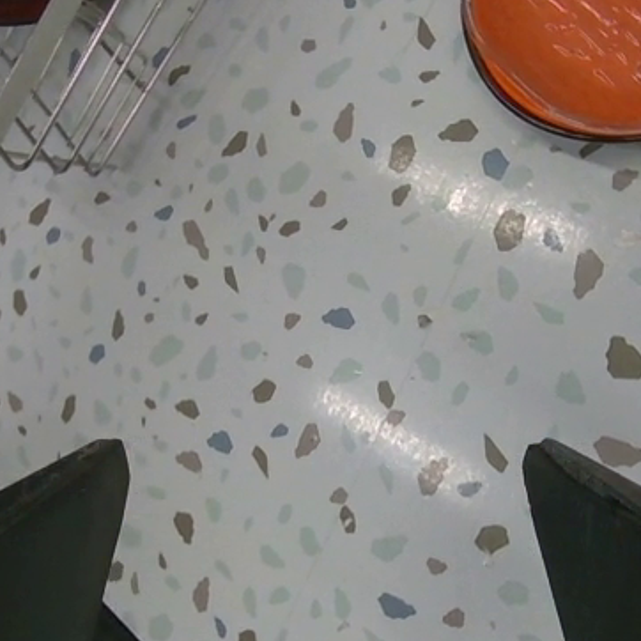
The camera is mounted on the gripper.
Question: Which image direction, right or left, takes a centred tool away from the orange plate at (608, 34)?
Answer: left

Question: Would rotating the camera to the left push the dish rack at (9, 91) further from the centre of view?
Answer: no

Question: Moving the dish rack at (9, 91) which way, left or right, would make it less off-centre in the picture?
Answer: right

